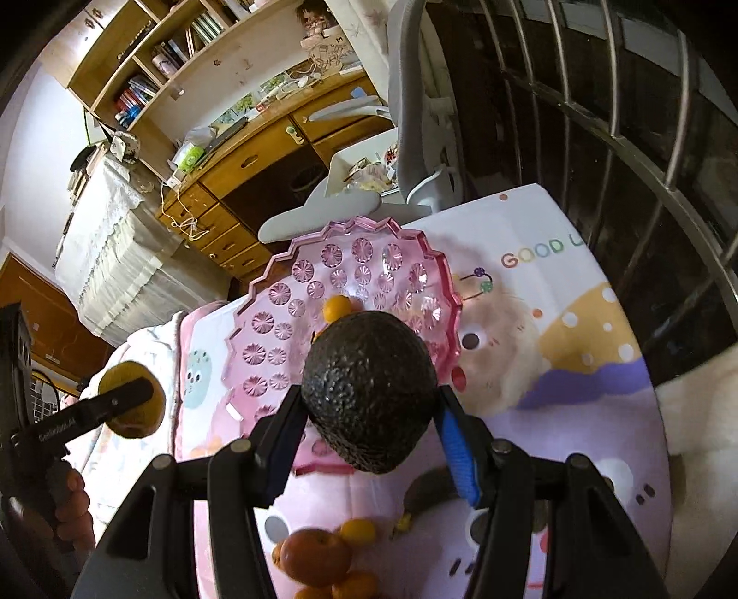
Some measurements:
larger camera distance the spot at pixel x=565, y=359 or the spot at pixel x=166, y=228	The spot at pixel x=166, y=228.
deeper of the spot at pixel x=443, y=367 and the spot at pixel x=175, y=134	The spot at pixel x=175, y=134.
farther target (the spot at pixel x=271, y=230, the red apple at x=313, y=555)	The spot at pixel x=271, y=230.
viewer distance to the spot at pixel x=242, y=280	1526 millimetres.
